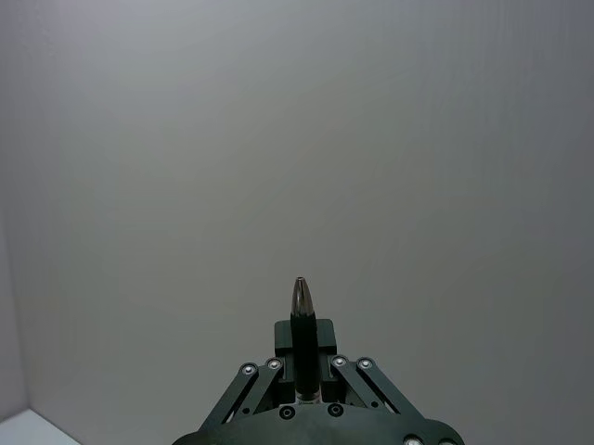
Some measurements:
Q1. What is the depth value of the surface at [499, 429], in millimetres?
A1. Looks like 268 mm.

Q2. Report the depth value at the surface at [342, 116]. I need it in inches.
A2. 11.4 in from the camera.

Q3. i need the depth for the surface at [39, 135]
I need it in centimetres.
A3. The surface at [39, 135] sits about 57.0 cm away.

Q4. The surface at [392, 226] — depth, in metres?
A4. That's 0.285 m.

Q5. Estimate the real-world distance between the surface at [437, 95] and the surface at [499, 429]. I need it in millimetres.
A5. I get 248 mm.

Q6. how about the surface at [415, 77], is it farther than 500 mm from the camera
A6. No

